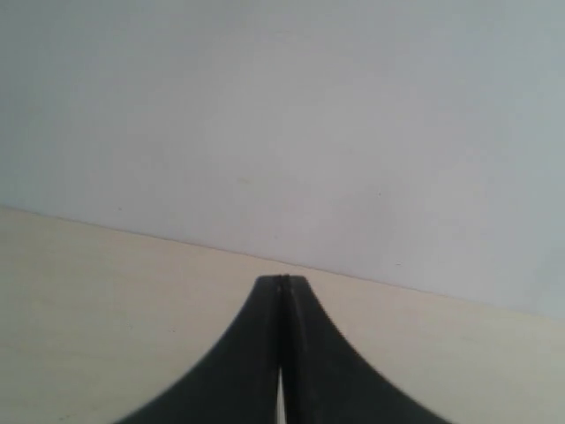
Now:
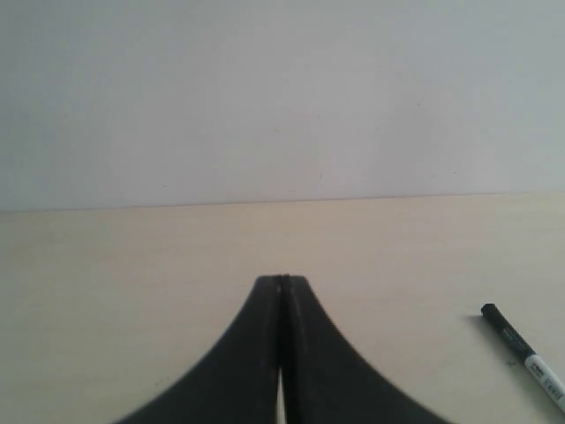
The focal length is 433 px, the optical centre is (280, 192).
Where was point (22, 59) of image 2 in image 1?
[16, 51]
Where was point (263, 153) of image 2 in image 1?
[227, 202]
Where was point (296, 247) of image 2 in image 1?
[236, 304]
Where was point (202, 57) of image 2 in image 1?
[194, 99]
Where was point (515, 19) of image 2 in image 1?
[478, 144]
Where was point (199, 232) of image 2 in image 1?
[143, 265]
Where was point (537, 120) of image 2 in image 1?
[480, 236]
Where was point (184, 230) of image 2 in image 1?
[127, 259]
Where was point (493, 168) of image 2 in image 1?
[433, 270]
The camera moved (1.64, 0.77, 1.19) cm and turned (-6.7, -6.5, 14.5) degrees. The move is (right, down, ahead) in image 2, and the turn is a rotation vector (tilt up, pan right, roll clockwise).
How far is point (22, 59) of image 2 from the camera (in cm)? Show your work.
In image 1: (16, 51)
Lens distortion: small
Corrected for the turn = (16, 51) rotated by (6.7, 6.5, -14.5) degrees = (39, 68)
Disparity in x = 39 − 22 = 17 px
Pixels from centre = 39 − 280 = -241 px
Depth = (focal length × move right − pixels from centre × move ahead) ÷ disparity = (433 × 1.64 − (-241) × 1.19) ÷ 17 = (710.12 − (-286.79)) ÷ 17 = 996.91 ÷ 17 = 58.6 cm
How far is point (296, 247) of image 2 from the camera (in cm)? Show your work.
In image 1: (236, 304)
Lens distortion: small
Corrected for the turn = (236, 304) rotated by (6.7, 6.5, -14.5) degrees = (308, 253)
Disparity in x = 308 − 296 = 12 px
Pixels from centre = 308 − 280 = 28 px
Depth = (focal length × move right − pixels from centre × move ahead) ÷ disparity = (433 × 1.64 − 28 × 1.19) ÷ 12 = (710.12 − 33.32) ÷ 12 = 676.8 ÷ 12 = 56.4 cm
